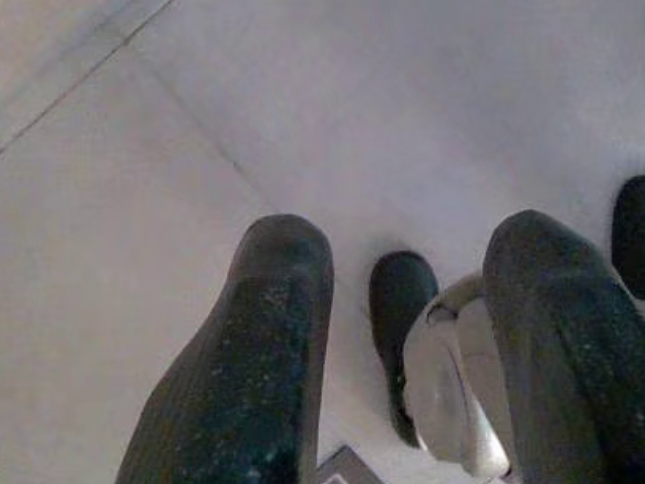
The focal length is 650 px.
In three-dimensional space, how far apart are the spot at (590, 144) and the spot at (451, 319)?
approx. 343mm
Estimate the depth separation of the spot at (123, 79) relative to the spot at (451, 319).
approx. 235mm
Tell me the distance from the viewpoint to the spot at (486, 182).
approx. 630mm
Measure the straight-line distance from the spot at (333, 213) to the spot at (16, 260).
approx. 312mm
Work out how far the spot at (333, 213) is from the camera's viewpoint.
approx. 634mm
From where this photo was taken, how far away is the spot at (590, 144)?
approx. 626mm
What's the camera's distance to the spot at (16, 260)?
approx. 642mm
